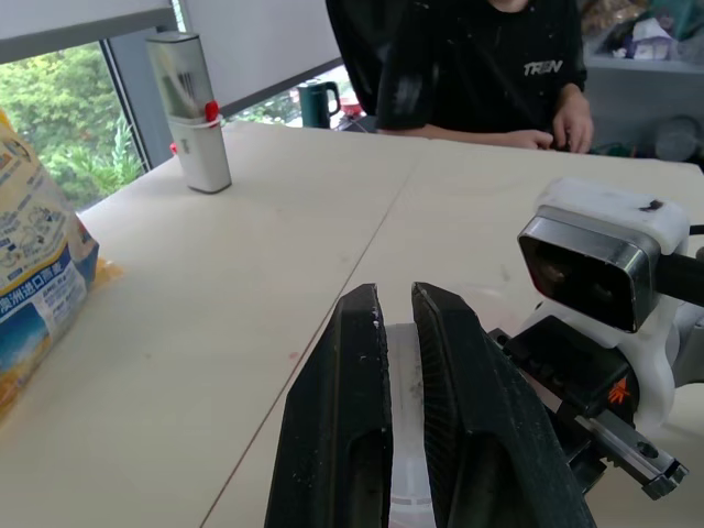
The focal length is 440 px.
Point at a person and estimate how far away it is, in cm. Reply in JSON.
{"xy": [472, 67], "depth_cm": 87.4}
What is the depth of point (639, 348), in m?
0.163
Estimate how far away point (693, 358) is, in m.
0.185
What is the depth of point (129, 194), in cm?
57.3
